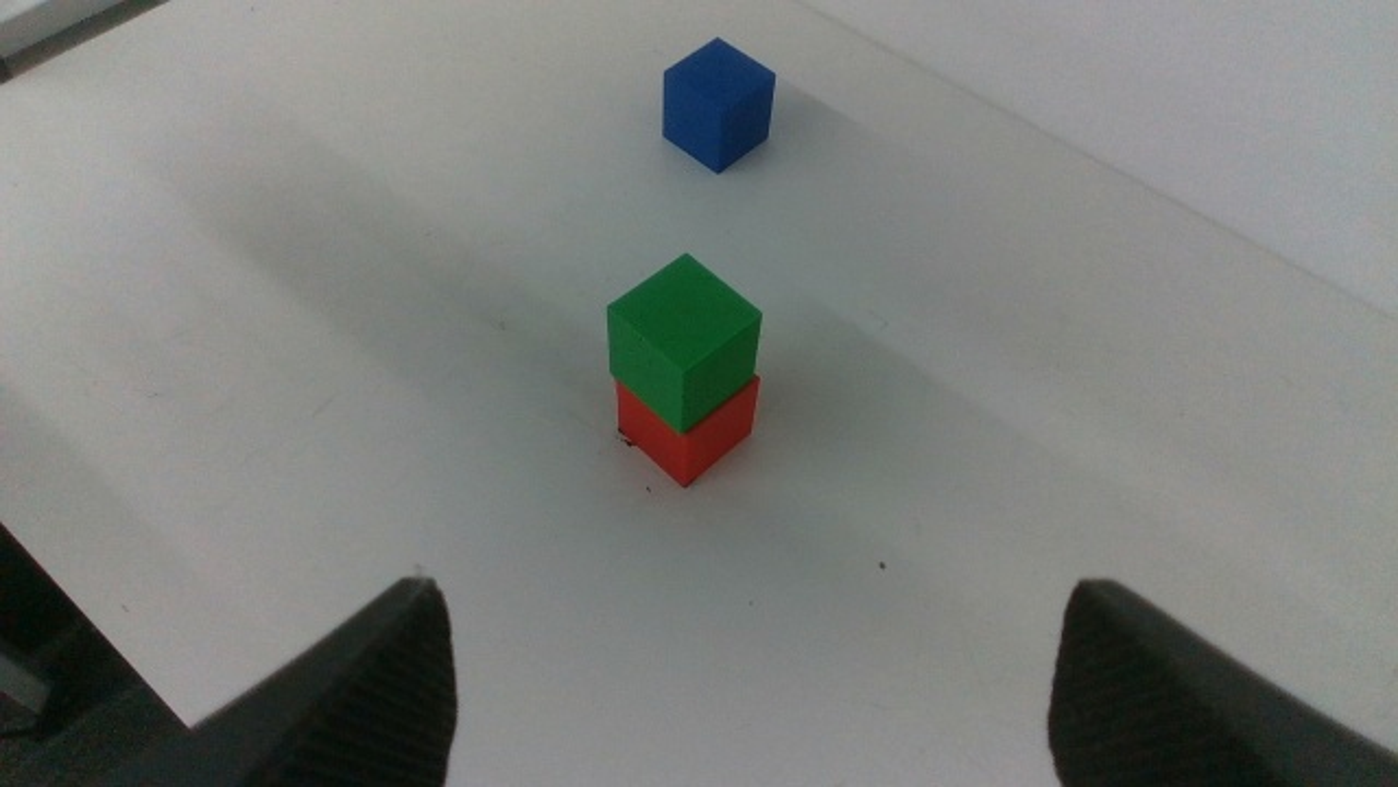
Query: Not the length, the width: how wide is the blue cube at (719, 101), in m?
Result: 0.077m
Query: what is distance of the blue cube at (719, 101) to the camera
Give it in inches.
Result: 22.8in
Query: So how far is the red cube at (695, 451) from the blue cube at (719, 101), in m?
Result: 0.221m
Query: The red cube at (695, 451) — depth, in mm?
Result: 482mm
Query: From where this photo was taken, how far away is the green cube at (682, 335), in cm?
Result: 42.7cm
